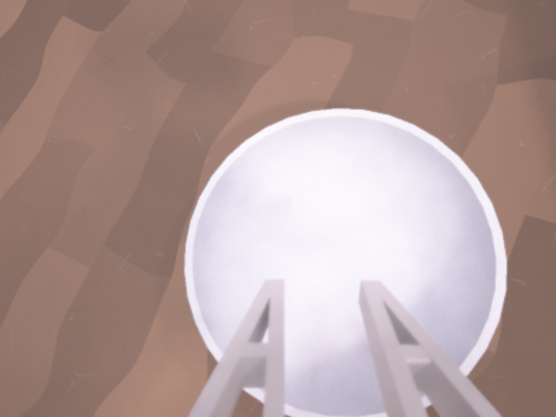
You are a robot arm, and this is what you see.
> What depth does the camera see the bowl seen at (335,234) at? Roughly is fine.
0.16 m
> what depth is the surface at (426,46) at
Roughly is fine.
0.18 m
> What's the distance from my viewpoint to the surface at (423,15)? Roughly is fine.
0.18 m
